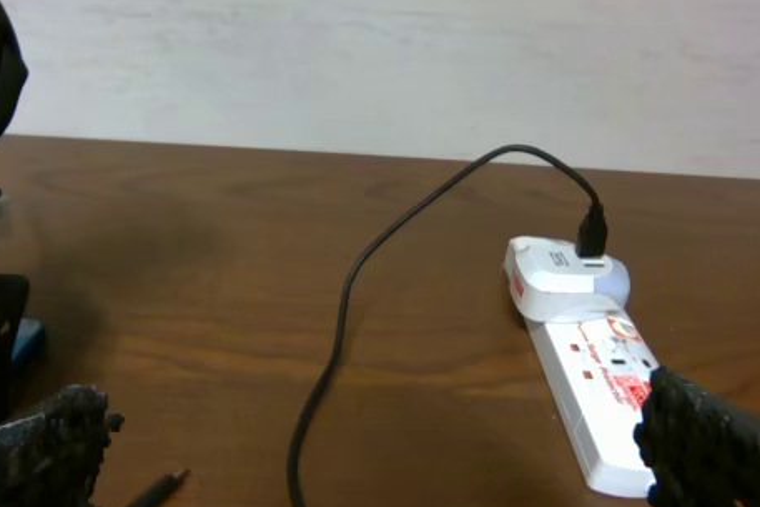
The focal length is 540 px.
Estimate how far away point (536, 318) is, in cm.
35.0
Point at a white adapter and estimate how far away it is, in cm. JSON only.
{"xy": [569, 290], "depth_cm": 34.0}
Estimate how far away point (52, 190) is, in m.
0.497
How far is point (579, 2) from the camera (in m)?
0.534
